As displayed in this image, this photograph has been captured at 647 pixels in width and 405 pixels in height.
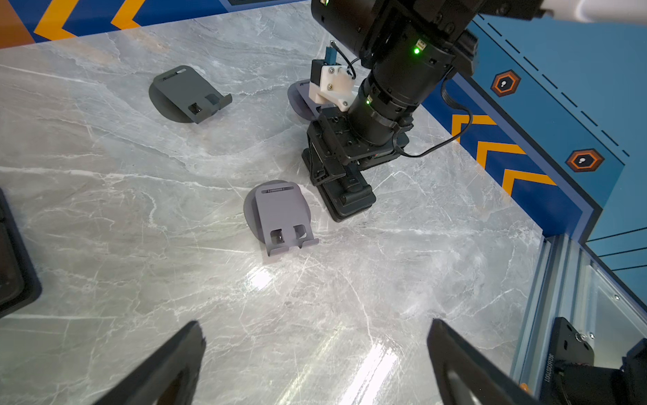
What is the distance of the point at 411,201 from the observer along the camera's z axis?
0.388 meters

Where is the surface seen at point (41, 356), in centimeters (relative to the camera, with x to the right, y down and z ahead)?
(-22.0, 11.2, 17.5)

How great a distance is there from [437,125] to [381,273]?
35.4 cm

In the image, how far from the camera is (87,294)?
199 mm

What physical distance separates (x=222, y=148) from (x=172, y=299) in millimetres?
176

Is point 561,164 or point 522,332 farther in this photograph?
point 561,164

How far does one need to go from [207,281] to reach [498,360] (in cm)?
38.8

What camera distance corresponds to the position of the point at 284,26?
459mm

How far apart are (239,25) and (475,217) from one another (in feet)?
1.750

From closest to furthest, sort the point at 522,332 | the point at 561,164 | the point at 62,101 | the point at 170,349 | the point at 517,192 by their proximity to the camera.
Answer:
the point at 170,349 → the point at 62,101 → the point at 522,332 → the point at 561,164 → the point at 517,192

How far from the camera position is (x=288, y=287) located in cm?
26.4

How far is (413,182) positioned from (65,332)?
1.470 feet

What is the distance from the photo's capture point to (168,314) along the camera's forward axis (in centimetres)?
21.4

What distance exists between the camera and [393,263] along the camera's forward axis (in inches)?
12.90

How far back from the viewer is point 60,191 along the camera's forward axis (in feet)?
0.726

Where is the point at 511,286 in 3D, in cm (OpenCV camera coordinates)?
(30.7, 12.9, 39.2)

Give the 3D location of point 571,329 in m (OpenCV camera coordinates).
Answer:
(0.405, 0.195, 0.395)

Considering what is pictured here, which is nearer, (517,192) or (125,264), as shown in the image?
(125,264)

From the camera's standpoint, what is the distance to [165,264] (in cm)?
22.9

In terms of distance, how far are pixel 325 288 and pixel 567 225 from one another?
22.04 inches

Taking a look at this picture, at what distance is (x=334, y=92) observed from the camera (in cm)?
29.7

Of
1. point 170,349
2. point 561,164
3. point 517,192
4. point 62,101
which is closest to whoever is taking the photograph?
point 170,349

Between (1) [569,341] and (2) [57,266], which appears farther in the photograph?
(1) [569,341]
